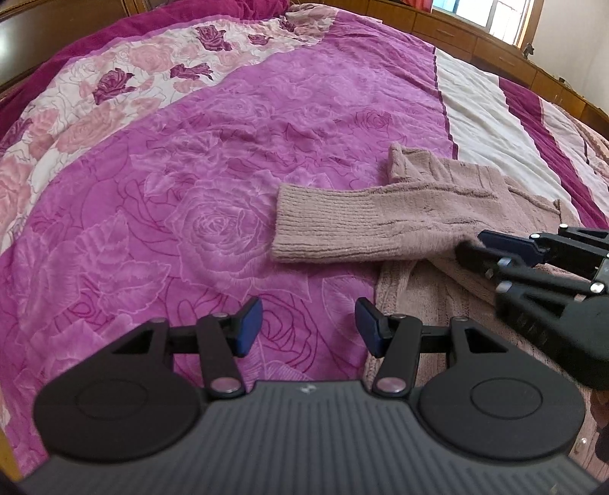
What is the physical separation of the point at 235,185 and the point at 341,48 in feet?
2.541

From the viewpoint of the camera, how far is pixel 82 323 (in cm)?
12.8

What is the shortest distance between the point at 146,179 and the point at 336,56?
683 mm

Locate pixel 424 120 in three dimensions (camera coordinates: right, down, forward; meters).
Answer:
(0.211, -0.207, 0.456)

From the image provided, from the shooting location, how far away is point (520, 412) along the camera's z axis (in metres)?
0.040

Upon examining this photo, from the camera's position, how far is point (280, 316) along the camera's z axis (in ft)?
0.550

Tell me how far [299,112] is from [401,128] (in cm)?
15.8

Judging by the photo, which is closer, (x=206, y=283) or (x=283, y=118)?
(x=206, y=283)

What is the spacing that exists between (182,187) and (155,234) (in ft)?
0.192

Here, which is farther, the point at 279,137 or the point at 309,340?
the point at 279,137

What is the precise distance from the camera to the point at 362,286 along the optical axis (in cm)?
18.5

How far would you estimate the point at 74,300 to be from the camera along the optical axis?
5.26 inches

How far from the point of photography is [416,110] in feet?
1.574

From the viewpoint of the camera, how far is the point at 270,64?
52.1 cm

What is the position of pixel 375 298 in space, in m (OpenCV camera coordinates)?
(0.044, 0.042, 0.181)

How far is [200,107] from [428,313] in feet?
1.204

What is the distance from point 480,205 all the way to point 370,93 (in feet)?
1.177

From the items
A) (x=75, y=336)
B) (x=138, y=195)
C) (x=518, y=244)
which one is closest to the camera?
(x=75, y=336)

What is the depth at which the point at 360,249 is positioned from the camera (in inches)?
7.29

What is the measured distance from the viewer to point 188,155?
268 millimetres

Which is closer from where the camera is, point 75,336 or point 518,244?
point 75,336

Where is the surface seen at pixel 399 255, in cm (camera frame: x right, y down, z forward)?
(6.2, 1.5, 18.6)

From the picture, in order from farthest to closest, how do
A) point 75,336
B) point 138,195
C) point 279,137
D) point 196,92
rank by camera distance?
point 196,92, point 279,137, point 138,195, point 75,336
